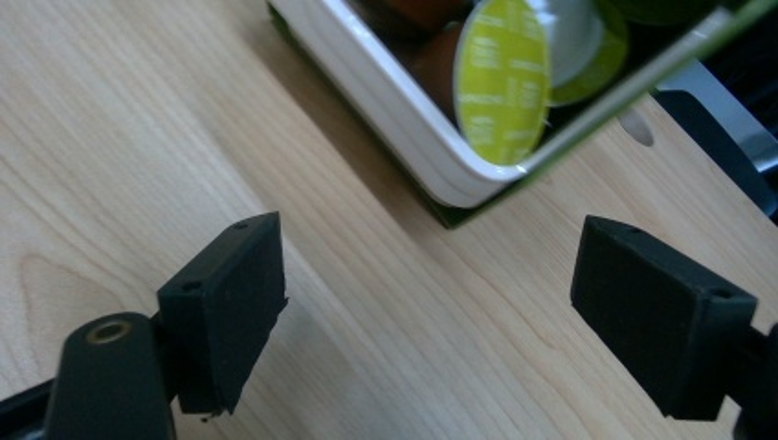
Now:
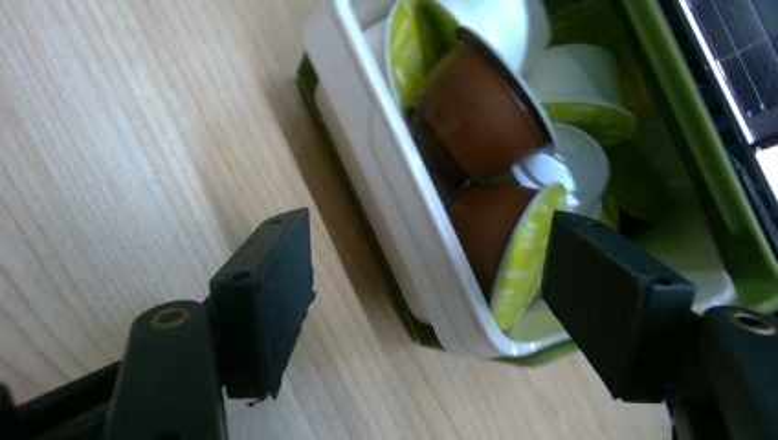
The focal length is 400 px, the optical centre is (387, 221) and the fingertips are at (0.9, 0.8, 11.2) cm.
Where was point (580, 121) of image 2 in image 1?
out of view
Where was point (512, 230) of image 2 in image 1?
[456, 47]
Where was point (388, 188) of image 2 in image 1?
[345, 66]
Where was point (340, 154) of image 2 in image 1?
[325, 72]
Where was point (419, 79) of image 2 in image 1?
out of view
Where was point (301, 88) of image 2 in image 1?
[278, 26]
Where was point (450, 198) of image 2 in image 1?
[413, 60]
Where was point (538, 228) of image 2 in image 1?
[495, 44]
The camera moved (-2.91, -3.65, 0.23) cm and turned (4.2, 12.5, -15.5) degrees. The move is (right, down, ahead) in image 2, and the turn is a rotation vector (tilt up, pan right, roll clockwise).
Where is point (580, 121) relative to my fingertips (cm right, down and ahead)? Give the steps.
In image 1: out of view, so can't triangulate
Estimated depth: about 15.0 cm
Right of the camera = (x - centre x) * depth / focal length = (580 - 387) * 15.0 / 400 = 7.2 cm
Down from the camera = (y - centre y) * depth / focal length = (121 - 221) * 15.0 / 400 = -3.8 cm
Offset = (right, down, depth) - fingertips = (7.2, -3.8, 15.0) - (0.9, 0.8, 11.2) = (6.3, -4.6, 3.8) cm
Between the fingers? no
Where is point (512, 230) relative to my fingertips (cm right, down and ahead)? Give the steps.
In image 1: (456, 47)
Lens distortion: small
With the camera's turn undone = (456, 47) rotated by (-4.2, -12.5, 15.5) degrees = (406, 96)
Shift in y = 96 - 230 = -134 px
Pixels from centre = 96 - 221 = -125 px
Depth = (focal length * move down - pixels from centre * move ahead) / shift = (400 * (-3.65) - (-125) * 0.23) / (-134) = (-1460 - (-28.75)) / (-134) = -1431.25 / (-134) = 10.7 cm
Right of the camera = (x - centre x) * depth / focal length = (512 - 387) * 10.7 / 400 = 3.3 cm
Down from the camera = (y - centre y) * depth / focal length = (230 - 221) * 10.7 / 400 = 0.2 cm
Offset = (right, down, depth) - fingertips = (3.3, 0.2, 10.7) - (0.9, 0.8, 11.2) = (2.4, -0.6, -0.5) cm
Between the fingers? maybe
